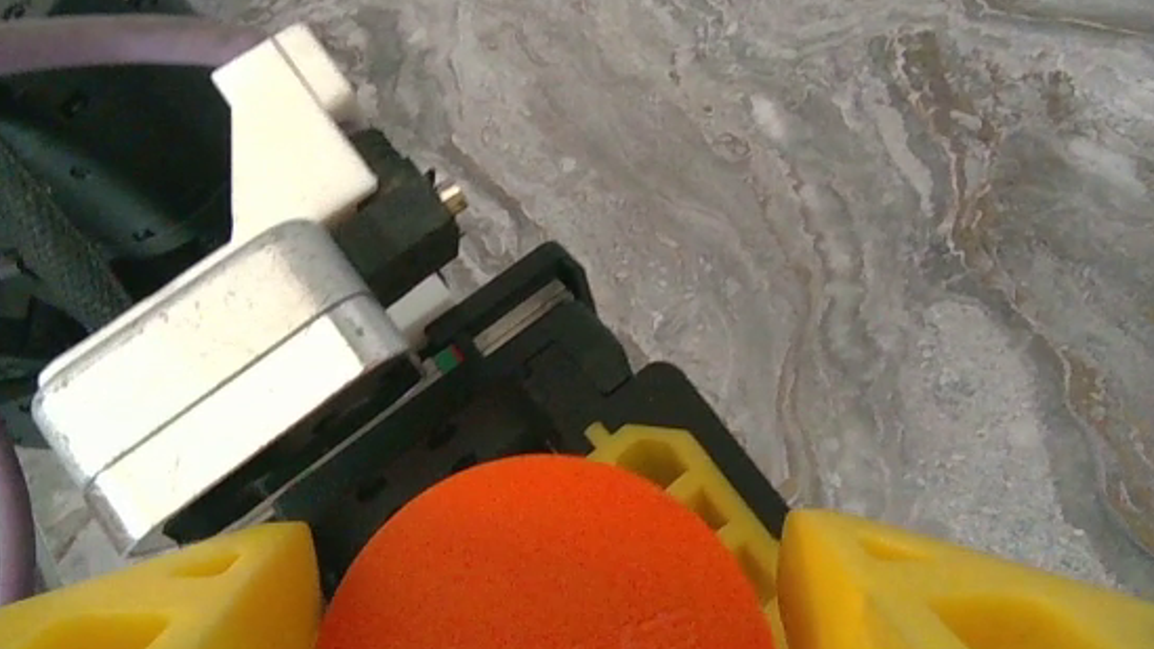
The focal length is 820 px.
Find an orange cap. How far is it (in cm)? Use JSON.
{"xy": [543, 601], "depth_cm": 8.4}
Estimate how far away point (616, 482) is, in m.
0.09
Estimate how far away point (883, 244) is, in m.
0.39
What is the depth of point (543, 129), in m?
0.50
